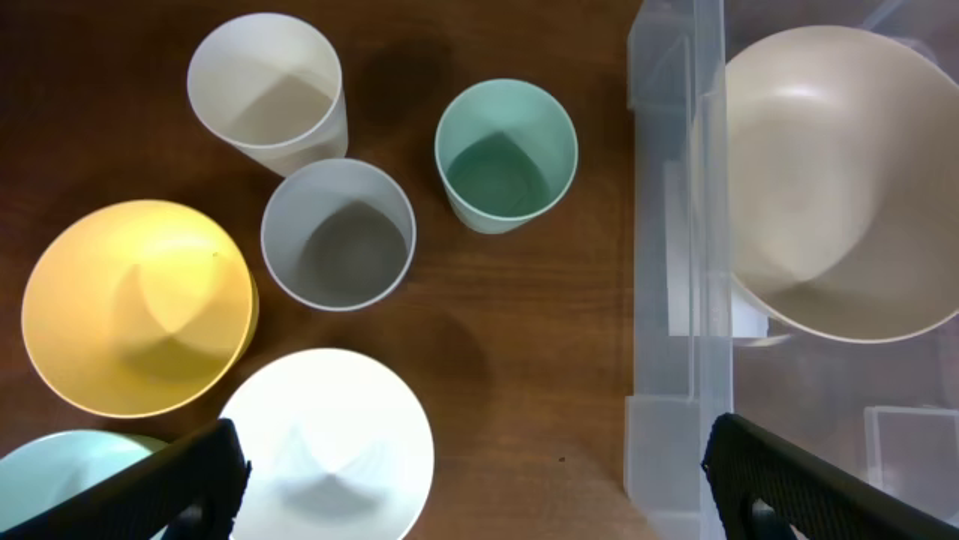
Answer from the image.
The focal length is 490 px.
L/R of the container at <854, 399> w.r.t. gripper: right
TCP to the container at <854, 399> along tool axis: 19.4 centimetres
